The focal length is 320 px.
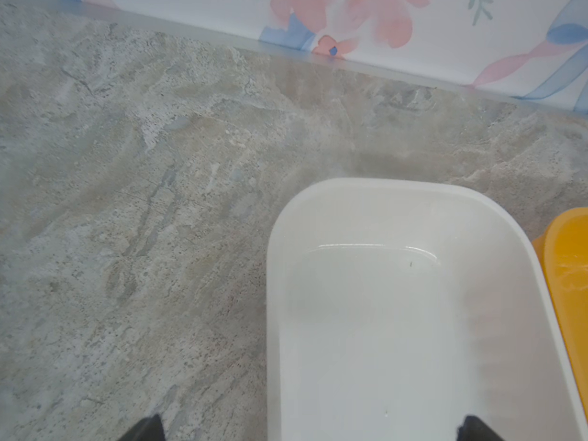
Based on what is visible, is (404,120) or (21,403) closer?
(21,403)

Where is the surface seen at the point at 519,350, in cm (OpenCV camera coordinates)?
(12.6, 6.8, 16.8)

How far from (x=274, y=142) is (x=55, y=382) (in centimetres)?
20.7

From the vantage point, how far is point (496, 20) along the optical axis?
1.004ft

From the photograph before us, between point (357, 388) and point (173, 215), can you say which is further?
point (173, 215)

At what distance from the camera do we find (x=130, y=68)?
0.277 meters

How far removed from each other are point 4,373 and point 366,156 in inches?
10.93

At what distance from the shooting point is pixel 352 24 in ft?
1.042

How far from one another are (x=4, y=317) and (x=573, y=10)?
0.490 m

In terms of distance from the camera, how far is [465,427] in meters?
0.082

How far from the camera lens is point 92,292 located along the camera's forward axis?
0.204 metres

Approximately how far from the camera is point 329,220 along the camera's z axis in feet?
0.673

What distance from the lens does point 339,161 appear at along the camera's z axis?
273mm

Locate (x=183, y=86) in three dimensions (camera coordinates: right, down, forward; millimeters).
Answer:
(-90, -101, 278)

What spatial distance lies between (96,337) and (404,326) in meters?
0.198

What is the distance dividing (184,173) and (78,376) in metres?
0.138

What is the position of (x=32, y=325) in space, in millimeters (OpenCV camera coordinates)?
(-153, 58, 192)

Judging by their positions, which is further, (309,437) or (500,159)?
(500,159)

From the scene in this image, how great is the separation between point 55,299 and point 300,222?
15.5 cm

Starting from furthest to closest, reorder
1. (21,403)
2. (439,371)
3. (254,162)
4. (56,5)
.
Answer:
(56,5) → (254,162) → (439,371) → (21,403)

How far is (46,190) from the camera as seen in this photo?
8.91 inches

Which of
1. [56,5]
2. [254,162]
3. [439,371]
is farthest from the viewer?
[56,5]

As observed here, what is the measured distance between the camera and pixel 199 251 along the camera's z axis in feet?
0.736
